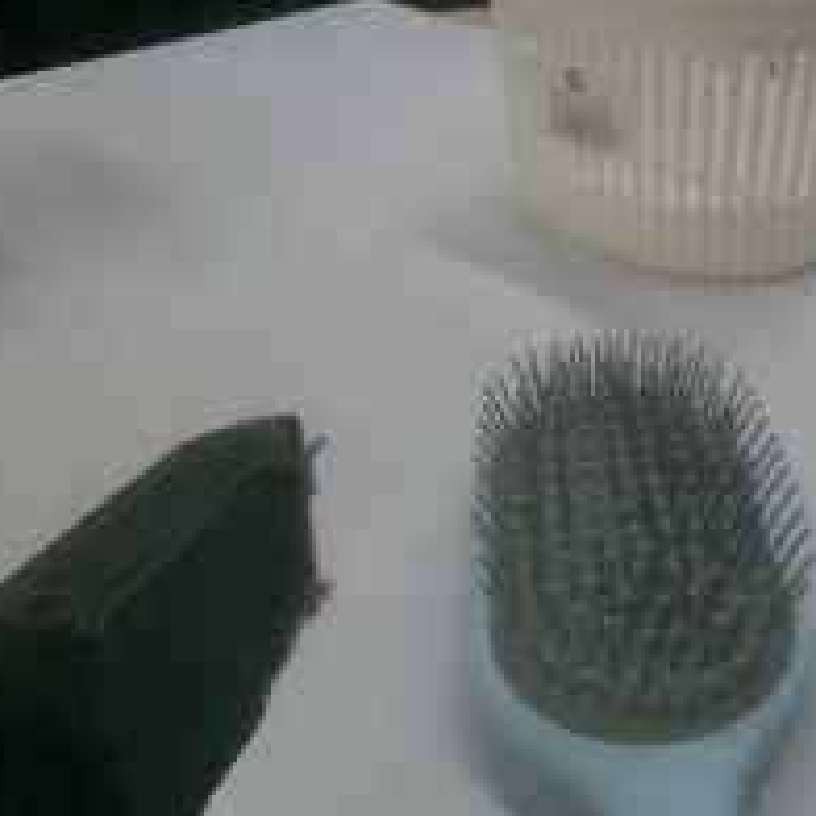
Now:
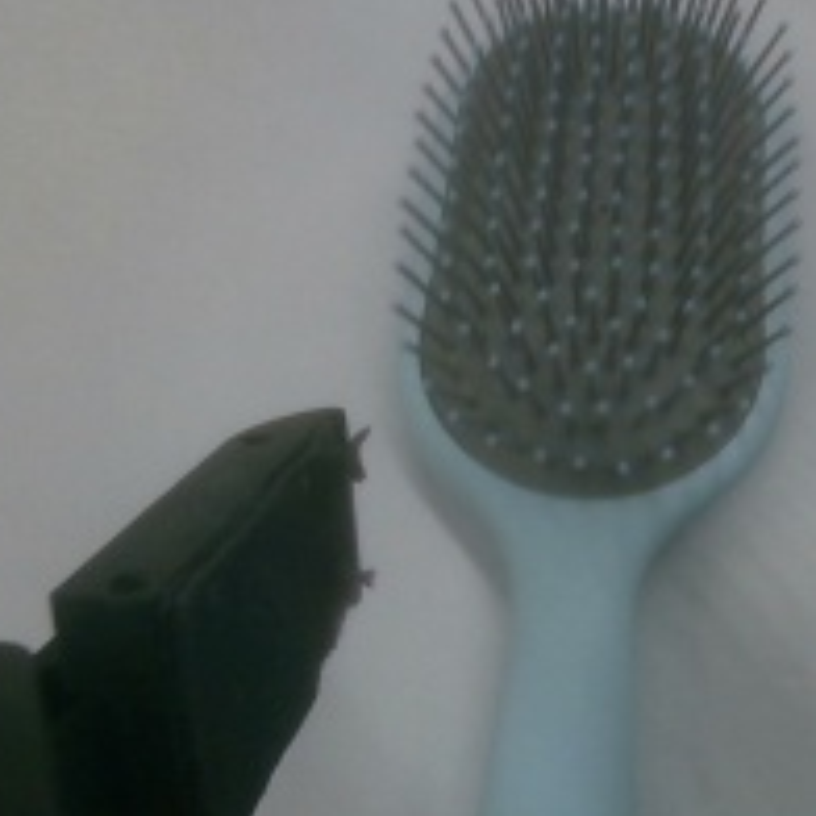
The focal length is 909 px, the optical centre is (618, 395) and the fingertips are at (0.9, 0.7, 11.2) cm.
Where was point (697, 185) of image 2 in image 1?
[718, 489]
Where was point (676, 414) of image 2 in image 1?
[732, 655]
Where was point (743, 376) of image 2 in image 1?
[779, 621]
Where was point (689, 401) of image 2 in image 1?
[739, 644]
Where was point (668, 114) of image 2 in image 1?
[680, 444]
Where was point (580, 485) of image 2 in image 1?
[660, 729]
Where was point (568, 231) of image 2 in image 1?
[615, 530]
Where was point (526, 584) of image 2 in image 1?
out of view
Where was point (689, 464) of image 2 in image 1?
[754, 699]
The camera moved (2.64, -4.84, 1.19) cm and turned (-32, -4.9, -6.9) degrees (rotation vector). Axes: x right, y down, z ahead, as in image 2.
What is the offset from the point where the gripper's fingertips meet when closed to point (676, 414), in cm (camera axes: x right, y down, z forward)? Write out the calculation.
In image 1: (732, 655)
Lens distortion: small
With the camera's turn undone = (732, 655) rotated by (32, 4.9, 6.9) degrees = (812, 152)
Parallax in y = 152 - 414 = -262 px
Pixels from centre = 152 - 395 = -243 px
Depth = (focal length * move down - pixels from centre * move ahead) / parallax = (909 * (-4.84) - (-243) * 1.19) / (-262) = (-4399.56 - (-289.17)) / (-262) = -4110.39 / (-262) = 15.7 cm
Right of the camera = (x - centre x) * depth / focal length = (676 - 618) * 15.7 / 909 = 1.0 cm
Down from the camera = (y - centre y) * depth / focal length = (414 - 395) * 15.7 / 909 = 0.3 cm
From the fingertips = (right, down, depth) - fingertips = (1.0, 0.3, 15.7) - (0.9, 0.7, 11.2) = (0.1, -0.4, 4.5) cm
Is that point where the fingertips would close? no
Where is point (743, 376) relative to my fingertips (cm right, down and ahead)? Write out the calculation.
In image 1: (779, 621)
Lens distortion: small
With the camera's turn undone = (779, 621) rotated by (32, 4.9, 6.9) degrees = (868, 123)
Parallax in y = 123 - 376 = -253 px
Pixels from centre = 123 - 395 = -272 px
Depth = (focal length * move down - pixels from centre * move ahead) / parallax = (909 * (-4.84) - (-272) * 1.19) / (-253) = (-4399.56 - (-323.68)) / (-253) = -4075.88 / (-253) = 16.1 cm
Right of the camera = (x - centre x) * depth / focal length = (743 - 618) * 16.1 / 909 = 2.2 cm
Down from the camera = (y - centre y) * depth / focal length = (376 - 395) * 16.1 / 909 = -0.3 cm
From the fingertips = (right, down, depth) - fingertips = (2.2, -0.3, 16.1) - (0.9, 0.7, 11.2) = (1.3, -1.0, 4.9) cm
Is that point where the fingertips would close? no
